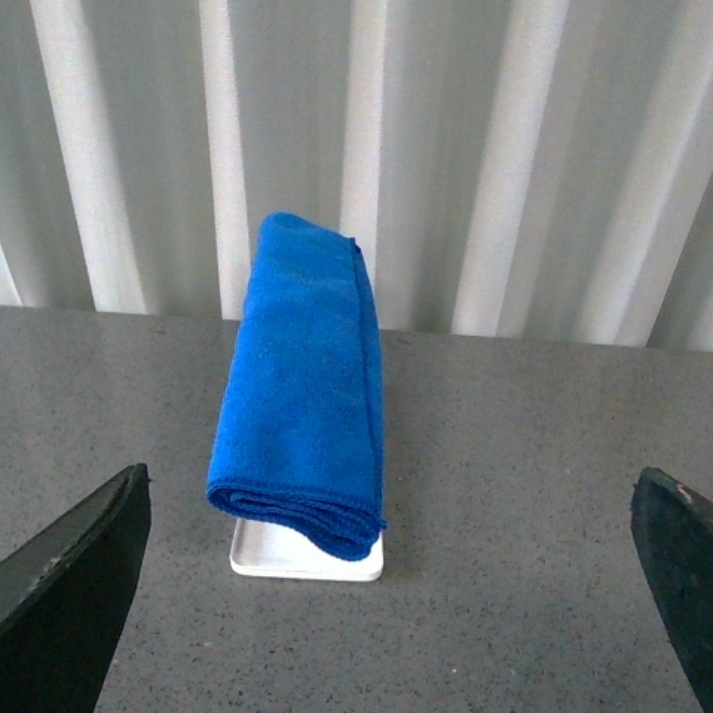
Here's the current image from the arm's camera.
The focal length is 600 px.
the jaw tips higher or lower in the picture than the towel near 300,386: lower
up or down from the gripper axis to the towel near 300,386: down
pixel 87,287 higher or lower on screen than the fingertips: higher
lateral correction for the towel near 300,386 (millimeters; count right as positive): -27
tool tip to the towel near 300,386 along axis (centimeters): 22.0
